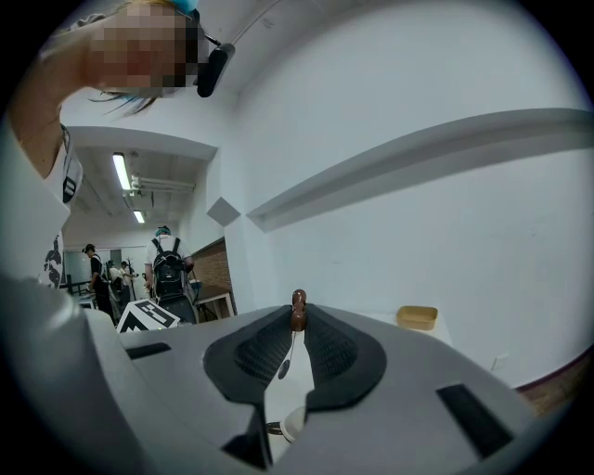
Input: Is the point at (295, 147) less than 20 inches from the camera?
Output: No
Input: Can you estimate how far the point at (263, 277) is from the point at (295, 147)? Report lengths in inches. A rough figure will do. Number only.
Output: 37
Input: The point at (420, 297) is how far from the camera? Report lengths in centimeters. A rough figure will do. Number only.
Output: 48
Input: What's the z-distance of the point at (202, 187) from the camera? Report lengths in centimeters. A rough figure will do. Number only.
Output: 222
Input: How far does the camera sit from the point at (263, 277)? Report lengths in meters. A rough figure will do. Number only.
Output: 1.07
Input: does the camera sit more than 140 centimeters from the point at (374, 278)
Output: No
